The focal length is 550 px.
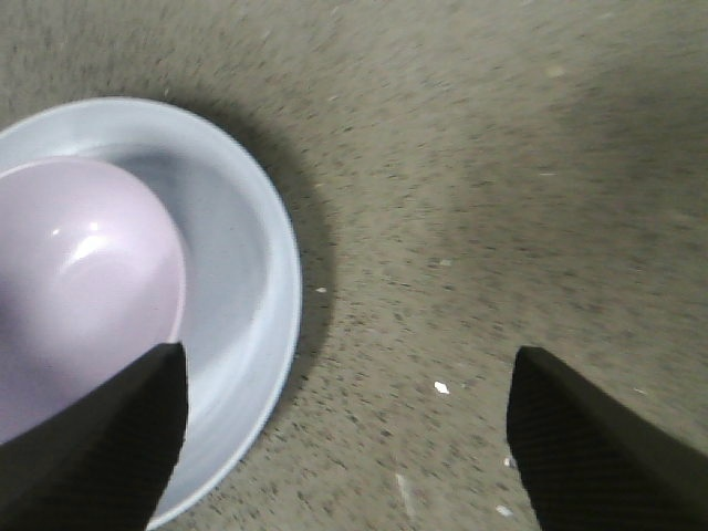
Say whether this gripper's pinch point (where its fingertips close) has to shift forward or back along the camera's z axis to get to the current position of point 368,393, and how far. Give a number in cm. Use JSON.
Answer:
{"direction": "forward", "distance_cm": 15.3}

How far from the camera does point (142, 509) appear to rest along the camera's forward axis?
0.317ft

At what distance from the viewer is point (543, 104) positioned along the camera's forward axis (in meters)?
0.303

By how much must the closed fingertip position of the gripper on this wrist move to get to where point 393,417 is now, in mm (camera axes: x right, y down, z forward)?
(19, 53, 148)

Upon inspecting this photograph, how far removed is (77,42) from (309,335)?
0.800 feet

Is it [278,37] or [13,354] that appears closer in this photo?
[13,354]

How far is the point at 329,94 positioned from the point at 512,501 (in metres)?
0.234

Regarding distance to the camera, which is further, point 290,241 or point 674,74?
point 674,74

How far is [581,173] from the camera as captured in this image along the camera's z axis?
290 millimetres

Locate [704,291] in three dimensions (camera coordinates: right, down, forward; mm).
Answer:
(171, 21, 268)

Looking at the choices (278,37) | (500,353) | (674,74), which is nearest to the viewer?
(500,353)

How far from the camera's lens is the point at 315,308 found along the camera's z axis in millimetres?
288

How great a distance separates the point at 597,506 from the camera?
84mm

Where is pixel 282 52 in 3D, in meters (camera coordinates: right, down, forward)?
(-0.043, -0.119, 0.331)

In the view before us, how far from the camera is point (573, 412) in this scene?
0.302 ft

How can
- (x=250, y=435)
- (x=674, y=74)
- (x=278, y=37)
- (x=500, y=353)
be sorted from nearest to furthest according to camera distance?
(x=250, y=435), (x=500, y=353), (x=674, y=74), (x=278, y=37)

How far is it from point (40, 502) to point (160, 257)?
0.234 m

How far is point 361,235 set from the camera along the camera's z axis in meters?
0.296

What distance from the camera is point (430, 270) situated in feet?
0.939

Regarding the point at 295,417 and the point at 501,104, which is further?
the point at 501,104

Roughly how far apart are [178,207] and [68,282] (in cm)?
7.1

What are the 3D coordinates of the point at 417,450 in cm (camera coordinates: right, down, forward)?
(3.1, 9.8, 26.3)

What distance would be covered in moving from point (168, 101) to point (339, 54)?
0.349 feet

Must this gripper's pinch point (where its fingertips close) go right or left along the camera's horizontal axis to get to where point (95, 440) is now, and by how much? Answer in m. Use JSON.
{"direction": "left", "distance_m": 0.037}

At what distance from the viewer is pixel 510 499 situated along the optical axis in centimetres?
25.3

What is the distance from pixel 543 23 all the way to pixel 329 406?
24.5 centimetres

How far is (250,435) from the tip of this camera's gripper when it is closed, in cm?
14.9
